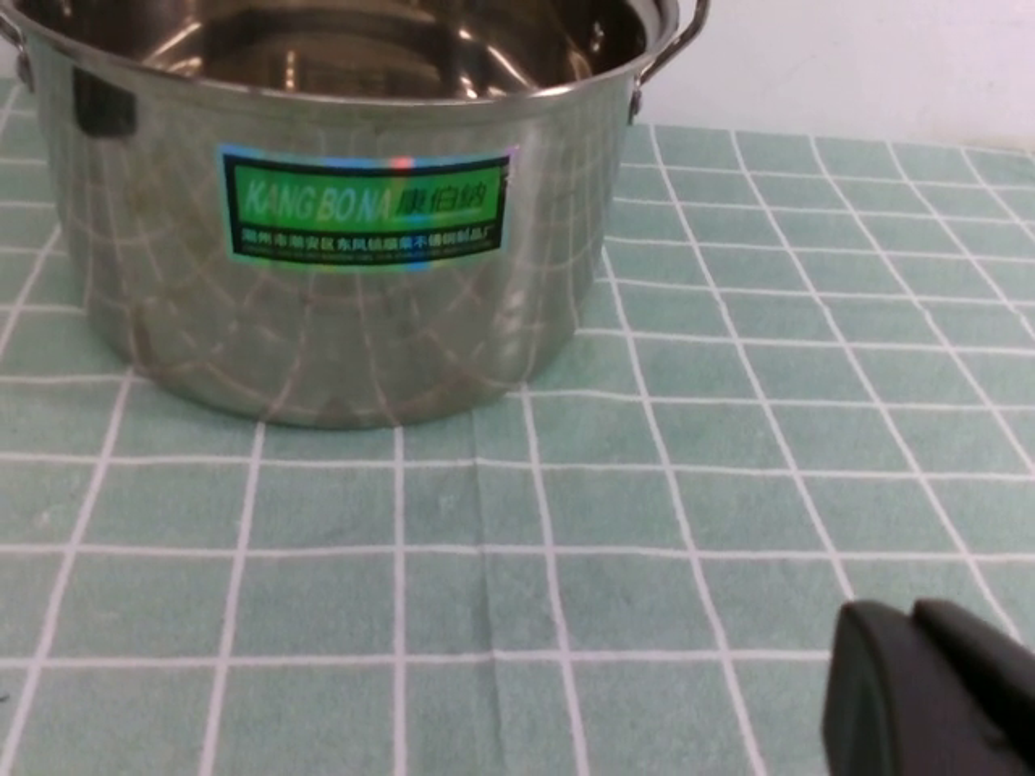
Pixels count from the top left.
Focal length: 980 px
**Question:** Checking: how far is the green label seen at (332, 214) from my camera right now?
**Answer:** Approximately 29.0 cm.

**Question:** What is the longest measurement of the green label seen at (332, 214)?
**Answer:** close to 8.4 cm

